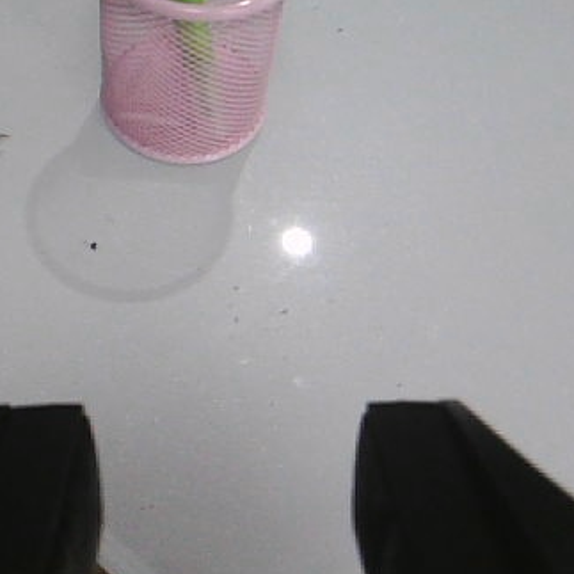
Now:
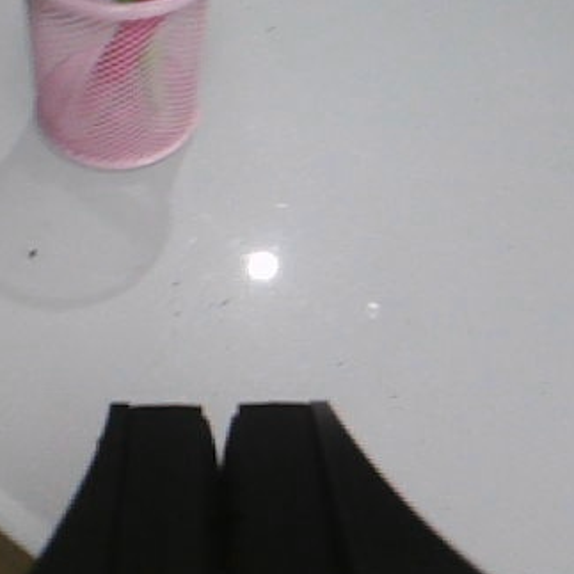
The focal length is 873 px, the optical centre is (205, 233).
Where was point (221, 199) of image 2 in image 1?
[280, 203]
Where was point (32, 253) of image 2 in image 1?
[93, 245]
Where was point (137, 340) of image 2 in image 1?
[190, 339]
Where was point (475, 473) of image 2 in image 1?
hidden
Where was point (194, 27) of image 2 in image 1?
[271, 33]
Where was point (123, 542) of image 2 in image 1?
on the gripper
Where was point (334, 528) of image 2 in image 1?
on the gripper
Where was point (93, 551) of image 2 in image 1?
on the gripper
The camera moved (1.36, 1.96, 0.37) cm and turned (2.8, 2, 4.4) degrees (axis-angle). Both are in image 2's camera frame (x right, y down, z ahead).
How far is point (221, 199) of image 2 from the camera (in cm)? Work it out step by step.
Same point in image 1: (280, 203)
Lens distortion: small
Without the rotation = (280, 203) rotated by (-2.8, -2, -4.4) degrees = (248, 241)
Shift in y = 241 - 199 = 42 px
Pixels from centre = 241 - 233 = 8 px
Depth = (focal length * move down - pixels from centre * move ahead) / shift = (873 * 1.96 - 8 * 0.37) / 42 = (1711.08 - 2.96) / 42 = 1708.12 / 42 = 40.7 cm
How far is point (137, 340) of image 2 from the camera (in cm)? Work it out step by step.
Same point in image 1: (190, 339)
Lens distortion: small
Without the rotation = (190, 339) rotated by (-2.8, -2, -4.4) degrees = (169, 385)
Shift in y = 385 - 340 = 45 px
Pixels from centre = 385 - 233 = 152 px
Depth = (focal length * move down - pixels from centre * move ahead) / shift = (873 * 1.96 - 152 * 0.37) / 45 = (1711.08 - 56.24) / 45 = 1654.84 / 45 = 36.8 cm
